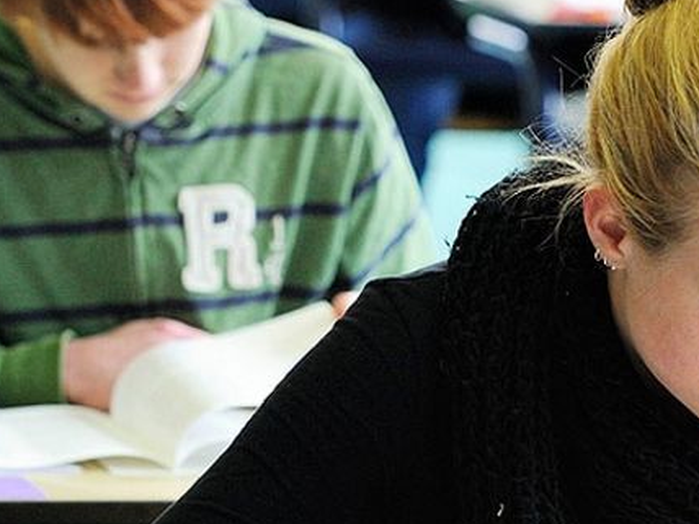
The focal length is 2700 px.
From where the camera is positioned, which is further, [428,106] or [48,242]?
[428,106]

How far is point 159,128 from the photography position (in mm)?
2335

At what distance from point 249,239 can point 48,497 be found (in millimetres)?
523

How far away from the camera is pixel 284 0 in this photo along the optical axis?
6.50 meters

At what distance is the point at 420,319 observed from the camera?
160 centimetres

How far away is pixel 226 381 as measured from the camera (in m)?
2.01

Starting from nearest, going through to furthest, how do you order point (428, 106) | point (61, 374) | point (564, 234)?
point (564, 234) → point (61, 374) → point (428, 106)

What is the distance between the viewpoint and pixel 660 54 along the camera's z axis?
1.49 meters

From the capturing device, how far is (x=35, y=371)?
219 centimetres

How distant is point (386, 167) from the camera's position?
2403 millimetres

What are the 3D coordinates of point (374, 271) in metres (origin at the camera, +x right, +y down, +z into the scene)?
(0.02, 0.01, 2.38)

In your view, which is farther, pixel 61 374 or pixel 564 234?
pixel 61 374

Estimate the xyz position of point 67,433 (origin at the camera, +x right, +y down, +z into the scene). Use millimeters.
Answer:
(-215, 131, 2056)

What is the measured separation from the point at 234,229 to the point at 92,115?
0.16m

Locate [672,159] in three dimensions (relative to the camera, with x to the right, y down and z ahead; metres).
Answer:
(0.18, -0.06, 1.48)

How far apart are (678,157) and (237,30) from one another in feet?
3.27

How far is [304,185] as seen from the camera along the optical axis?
2380mm

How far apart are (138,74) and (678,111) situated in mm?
871

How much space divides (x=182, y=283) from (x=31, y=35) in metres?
0.25

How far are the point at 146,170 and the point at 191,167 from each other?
0.04 metres

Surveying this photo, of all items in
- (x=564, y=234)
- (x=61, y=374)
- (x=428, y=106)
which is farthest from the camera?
(x=428, y=106)

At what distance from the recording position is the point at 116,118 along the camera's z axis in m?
2.32
